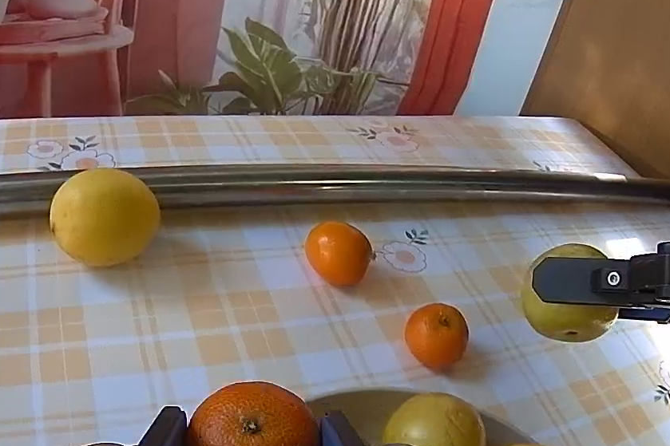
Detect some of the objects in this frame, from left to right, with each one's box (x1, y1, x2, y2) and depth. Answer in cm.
- yellow fruit: [50, 168, 161, 267]; 30.6 cm
- yellow fruit: [521, 243, 618, 343]; 22.1 cm

